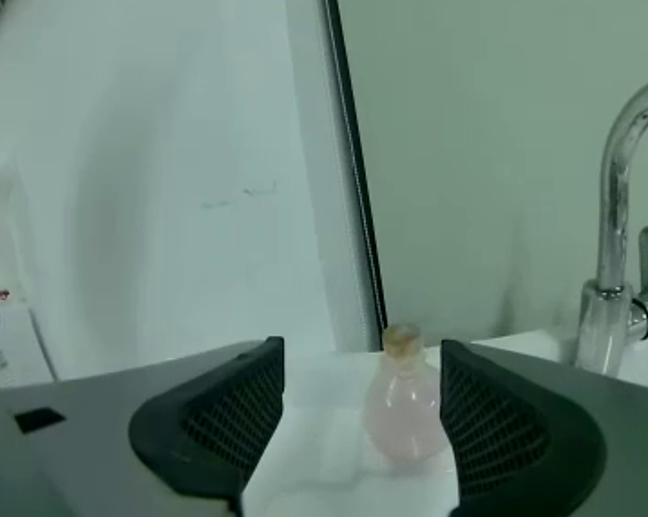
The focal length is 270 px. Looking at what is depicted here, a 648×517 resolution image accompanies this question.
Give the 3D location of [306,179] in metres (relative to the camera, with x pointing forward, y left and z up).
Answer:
(0.274, 0.019, 0.080)

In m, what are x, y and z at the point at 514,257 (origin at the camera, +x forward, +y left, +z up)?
(0.360, -0.287, -0.008)

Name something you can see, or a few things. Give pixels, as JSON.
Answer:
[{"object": "faucet", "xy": [614, 234]}]

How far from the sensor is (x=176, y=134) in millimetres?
317

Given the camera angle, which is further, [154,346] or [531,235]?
[154,346]

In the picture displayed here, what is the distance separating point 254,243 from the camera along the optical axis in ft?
1.03

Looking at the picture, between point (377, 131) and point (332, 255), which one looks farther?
point (377, 131)

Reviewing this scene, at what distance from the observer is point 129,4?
29.9 centimetres

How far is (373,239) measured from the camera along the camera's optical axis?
0.43m

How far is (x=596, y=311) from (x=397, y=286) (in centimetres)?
28.3

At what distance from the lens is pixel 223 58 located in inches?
10.57

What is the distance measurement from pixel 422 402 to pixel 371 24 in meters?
0.51

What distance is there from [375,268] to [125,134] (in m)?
0.45

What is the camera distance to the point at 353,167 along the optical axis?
40.8 centimetres

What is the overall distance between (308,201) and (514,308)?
360mm

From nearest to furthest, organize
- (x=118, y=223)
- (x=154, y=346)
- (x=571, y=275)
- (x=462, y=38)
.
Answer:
(x=462, y=38) → (x=571, y=275) → (x=118, y=223) → (x=154, y=346)

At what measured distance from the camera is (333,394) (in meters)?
0.29

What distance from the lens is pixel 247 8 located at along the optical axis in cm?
24.2
